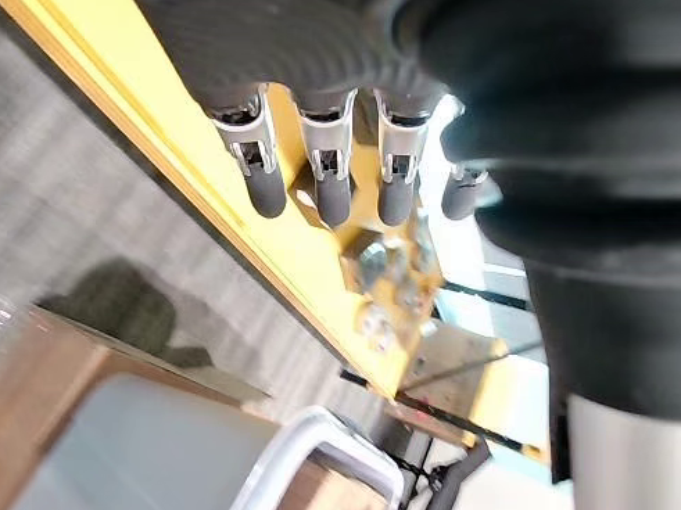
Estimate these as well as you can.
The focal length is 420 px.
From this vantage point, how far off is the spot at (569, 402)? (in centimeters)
5.7cm.
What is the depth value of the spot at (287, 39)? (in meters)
0.075m.
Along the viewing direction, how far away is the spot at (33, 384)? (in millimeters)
495mm.
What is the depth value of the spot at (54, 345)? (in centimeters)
51.5cm.
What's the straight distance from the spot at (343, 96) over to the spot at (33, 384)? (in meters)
0.558m.
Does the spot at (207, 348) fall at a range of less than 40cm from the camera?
No.
